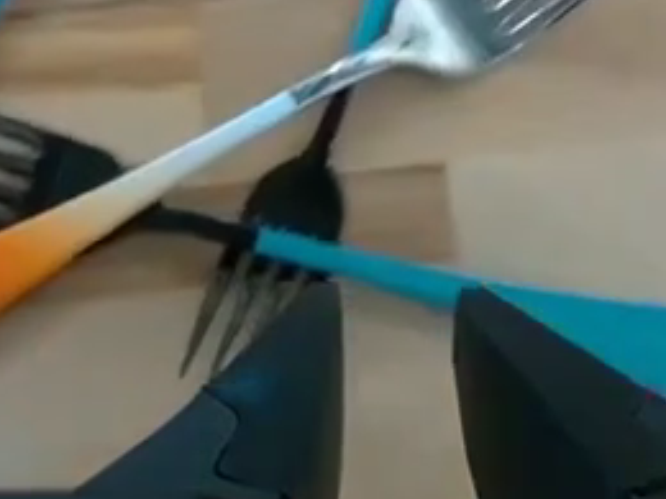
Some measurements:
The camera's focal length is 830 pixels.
(1) What depth does the camera see the spot at pixel (6, 223) at? No need to be exact.
Solution: 0.18 meters or so.
(2) What depth does the camera see the spot at pixel (467, 208) at? No need to be exact.
Solution: 0.19 meters or so.
(3) What depth does the camera see the orange-handled silver fork located at (193, 159) at? No need to be exact.
Solution: 0.19 meters or so.
(4) What depth does the camera see the spot at pixel (365, 318) at? No need to be exact.
Solution: 0.19 meters or so.
(5) What depth does the camera see the spot at pixel (19, 34) at? No need to be exact.
Solution: 0.19 meters or so.
(6) What depth does the camera see the spot at pixel (321, 126) at? No need to be exact.
Solution: 0.19 meters or so.
